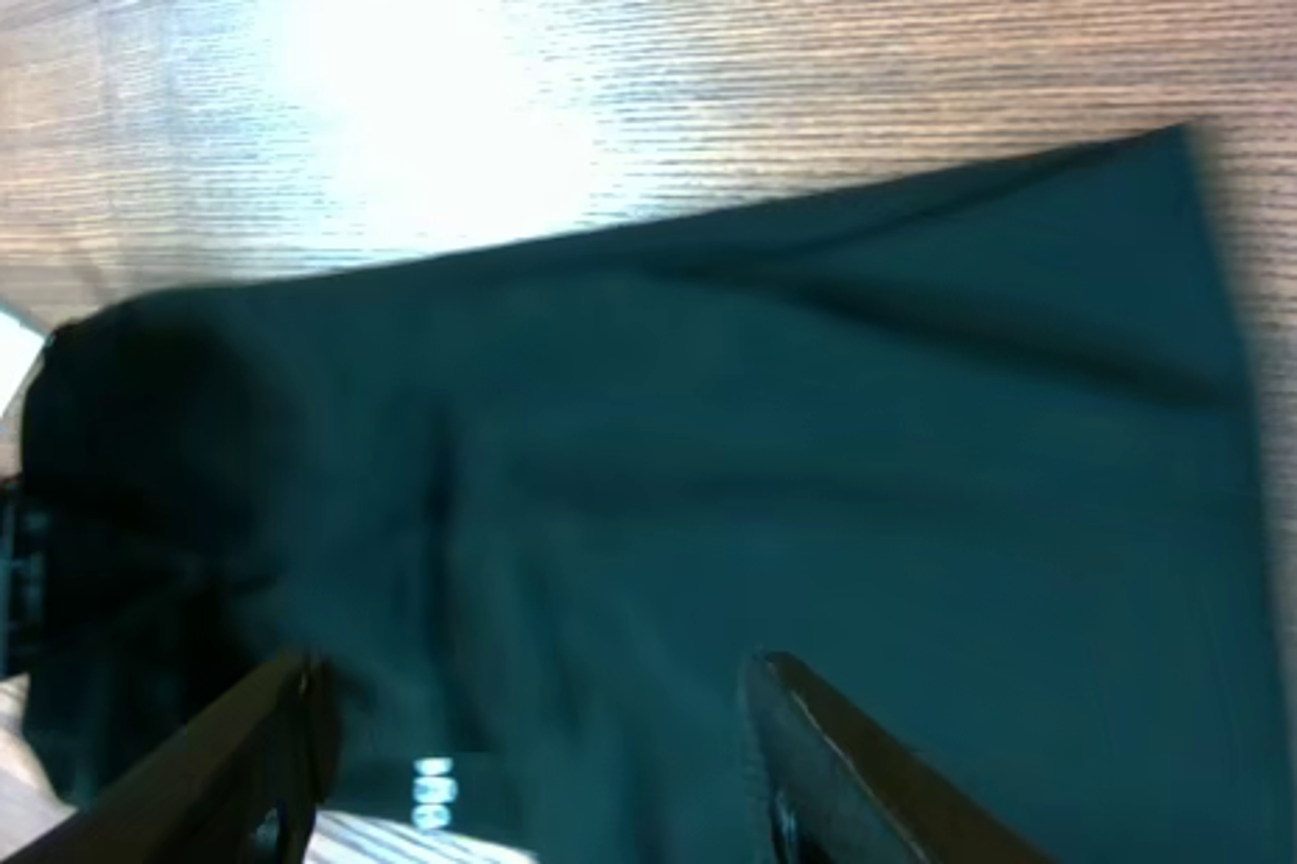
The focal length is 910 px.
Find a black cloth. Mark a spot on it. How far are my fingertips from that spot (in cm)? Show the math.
Where the fingertips would meet: pixel (534, 691), depth ≈ 9.5 cm
Black cloth: pixel (834, 429), depth ≈ 23.0 cm
Forward = object depth − fingertip depth = 23.0 − 9.5 = 13.5 cm
Right of the fingertips ≈ 7.6 cm
Down from the fingertips ≈ -1.7 cm
Straight-line distance = √(forward² + right² + down²) = √(13.5² + 7.6² + (-1.7)²) = 15.6 cm
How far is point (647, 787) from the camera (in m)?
0.270
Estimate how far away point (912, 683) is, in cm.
22.7
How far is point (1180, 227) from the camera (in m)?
0.192
